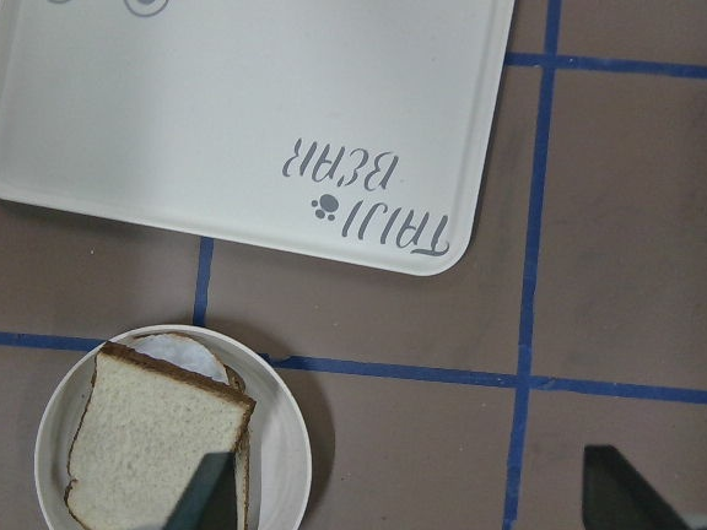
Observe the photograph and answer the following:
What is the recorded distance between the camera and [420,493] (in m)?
0.423

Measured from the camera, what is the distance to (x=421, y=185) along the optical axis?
1.379ft

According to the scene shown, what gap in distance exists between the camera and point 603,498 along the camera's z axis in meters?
0.133

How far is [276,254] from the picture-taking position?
428 mm

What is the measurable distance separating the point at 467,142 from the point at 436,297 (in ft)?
0.382

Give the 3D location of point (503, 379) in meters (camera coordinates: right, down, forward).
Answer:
(0.110, 0.084, 0.419)

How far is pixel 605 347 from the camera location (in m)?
0.415

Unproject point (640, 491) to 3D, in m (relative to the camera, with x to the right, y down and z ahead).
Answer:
(0.060, 0.048, 0.119)

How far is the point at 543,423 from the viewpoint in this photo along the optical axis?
1.371 feet

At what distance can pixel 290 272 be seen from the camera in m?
0.428

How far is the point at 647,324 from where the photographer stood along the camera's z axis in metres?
0.414

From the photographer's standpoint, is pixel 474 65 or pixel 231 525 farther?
pixel 474 65

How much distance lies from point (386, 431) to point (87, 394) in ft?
0.729

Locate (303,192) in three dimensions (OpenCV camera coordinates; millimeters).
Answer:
(-37, -54, 424)

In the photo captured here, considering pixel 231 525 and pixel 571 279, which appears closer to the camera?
pixel 231 525

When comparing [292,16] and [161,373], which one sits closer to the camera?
[161,373]

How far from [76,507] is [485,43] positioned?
44.7cm

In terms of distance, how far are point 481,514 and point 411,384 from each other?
0.354 feet

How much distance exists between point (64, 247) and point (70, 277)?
0.024m

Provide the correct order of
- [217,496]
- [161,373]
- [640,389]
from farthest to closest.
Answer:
[640,389], [161,373], [217,496]

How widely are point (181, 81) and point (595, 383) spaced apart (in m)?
0.380

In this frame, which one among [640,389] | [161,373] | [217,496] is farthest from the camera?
[640,389]

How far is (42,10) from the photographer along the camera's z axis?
1.422 ft
